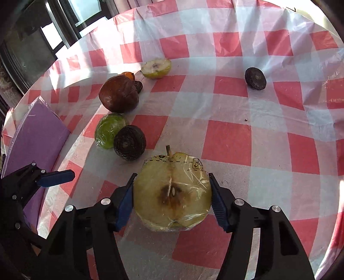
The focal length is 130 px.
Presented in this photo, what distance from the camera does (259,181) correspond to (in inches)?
4.43

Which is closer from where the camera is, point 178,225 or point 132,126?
point 178,225

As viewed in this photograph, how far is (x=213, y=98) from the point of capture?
0.185 m

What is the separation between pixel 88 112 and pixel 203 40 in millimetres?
301

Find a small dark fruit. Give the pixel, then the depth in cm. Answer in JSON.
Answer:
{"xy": [256, 79], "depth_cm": 16.1}

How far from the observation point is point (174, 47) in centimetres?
23.1

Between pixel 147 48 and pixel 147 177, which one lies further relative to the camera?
pixel 147 48

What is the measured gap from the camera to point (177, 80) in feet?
0.757

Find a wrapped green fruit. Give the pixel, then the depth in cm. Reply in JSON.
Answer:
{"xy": [109, 130], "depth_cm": 16.4}

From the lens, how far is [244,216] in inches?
2.38

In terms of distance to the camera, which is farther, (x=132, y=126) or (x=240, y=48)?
(x=240, y=48)

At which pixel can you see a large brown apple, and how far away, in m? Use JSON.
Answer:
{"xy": [119, 95], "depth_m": 0.168}

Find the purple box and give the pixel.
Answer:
(36, 133)

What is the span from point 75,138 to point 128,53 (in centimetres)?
23.2

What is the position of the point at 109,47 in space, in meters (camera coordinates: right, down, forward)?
(-0.159, -0.241, 0.239)

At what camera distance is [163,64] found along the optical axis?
0.228 meters

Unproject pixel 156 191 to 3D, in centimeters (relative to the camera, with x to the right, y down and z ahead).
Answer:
(-1.2, 3.6, 9.4)

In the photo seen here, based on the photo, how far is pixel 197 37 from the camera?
203 mm

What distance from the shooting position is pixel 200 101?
0.620 feet

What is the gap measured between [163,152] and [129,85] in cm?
11.0

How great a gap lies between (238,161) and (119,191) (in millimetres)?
119

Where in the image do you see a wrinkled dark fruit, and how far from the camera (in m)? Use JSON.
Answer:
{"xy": [130, 145], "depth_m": 0.146}
